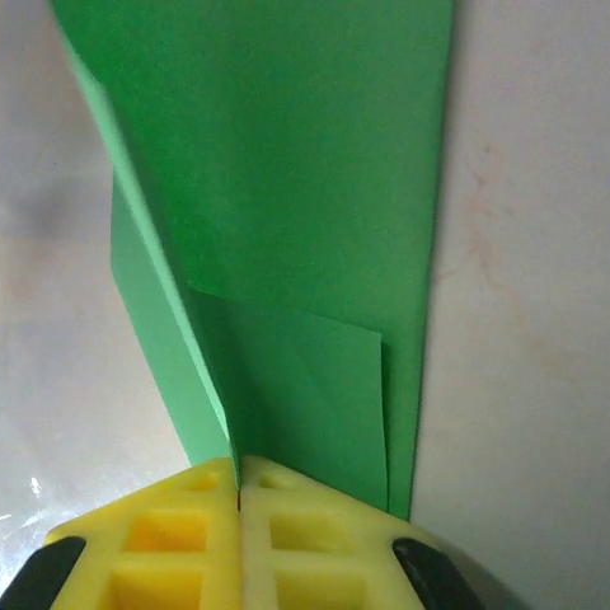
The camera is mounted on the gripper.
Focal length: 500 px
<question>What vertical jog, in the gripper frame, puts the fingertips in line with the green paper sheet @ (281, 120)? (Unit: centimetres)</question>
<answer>6 cm up</answer>
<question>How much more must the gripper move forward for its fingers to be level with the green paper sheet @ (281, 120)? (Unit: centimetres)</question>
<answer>2 cm</answer>
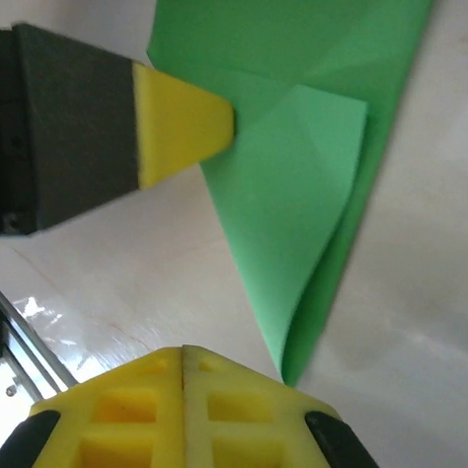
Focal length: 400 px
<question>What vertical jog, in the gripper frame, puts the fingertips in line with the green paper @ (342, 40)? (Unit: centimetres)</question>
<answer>7 cm up</answer>
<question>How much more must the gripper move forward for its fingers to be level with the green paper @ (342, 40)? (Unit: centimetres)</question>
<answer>5 cm</answer>
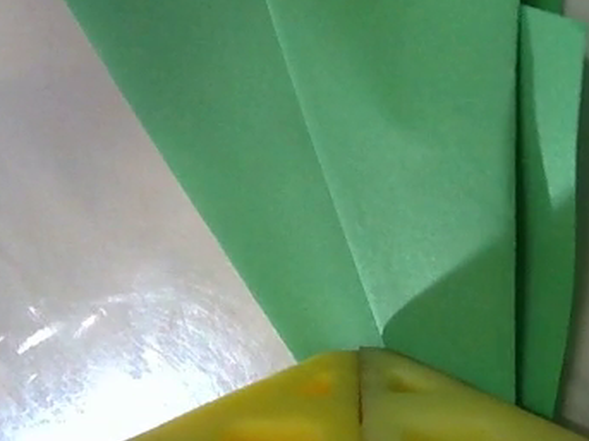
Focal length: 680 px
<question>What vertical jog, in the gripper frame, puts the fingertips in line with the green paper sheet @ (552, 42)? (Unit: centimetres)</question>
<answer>5 cm up</answer>
